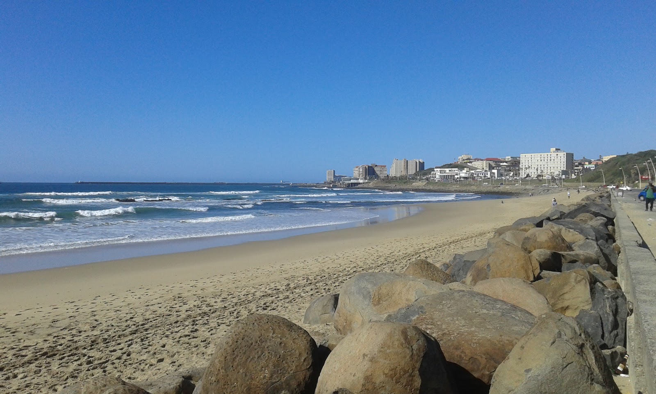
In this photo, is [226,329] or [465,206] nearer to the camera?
[226,329]

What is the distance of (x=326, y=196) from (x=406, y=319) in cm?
7036

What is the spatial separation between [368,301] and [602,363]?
87.0 inches

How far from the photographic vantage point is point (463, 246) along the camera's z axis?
13656 mm

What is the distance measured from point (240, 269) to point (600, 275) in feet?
27.8

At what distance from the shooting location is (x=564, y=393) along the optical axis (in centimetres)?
228

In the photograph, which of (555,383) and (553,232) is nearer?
(555,383)

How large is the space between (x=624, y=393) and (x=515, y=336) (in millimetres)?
951

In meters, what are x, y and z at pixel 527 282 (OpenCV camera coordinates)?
(2.01, 0.86, 4.29)

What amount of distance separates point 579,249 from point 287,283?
18.4 ft

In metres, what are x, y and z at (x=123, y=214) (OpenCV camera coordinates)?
(-13.92, 1.16, 28.91)

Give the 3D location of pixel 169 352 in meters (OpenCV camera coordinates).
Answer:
(-2.02, 1.98, 5.43)

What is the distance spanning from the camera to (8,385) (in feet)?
15.4

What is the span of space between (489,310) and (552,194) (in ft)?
220

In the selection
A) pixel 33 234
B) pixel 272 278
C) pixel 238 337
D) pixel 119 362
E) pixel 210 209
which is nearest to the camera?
pixel 238 337

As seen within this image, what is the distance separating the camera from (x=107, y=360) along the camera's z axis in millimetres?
5297

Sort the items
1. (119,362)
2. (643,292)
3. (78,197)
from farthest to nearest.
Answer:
1. (78,197)
2. (119,362)
3. (643,292)

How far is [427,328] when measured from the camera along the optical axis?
306cm

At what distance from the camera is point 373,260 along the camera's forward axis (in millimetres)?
11898

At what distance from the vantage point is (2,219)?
2489cm

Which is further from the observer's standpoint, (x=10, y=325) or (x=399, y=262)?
(x=399, y=262)

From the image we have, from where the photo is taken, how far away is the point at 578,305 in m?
4.11

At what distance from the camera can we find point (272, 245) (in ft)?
52.1
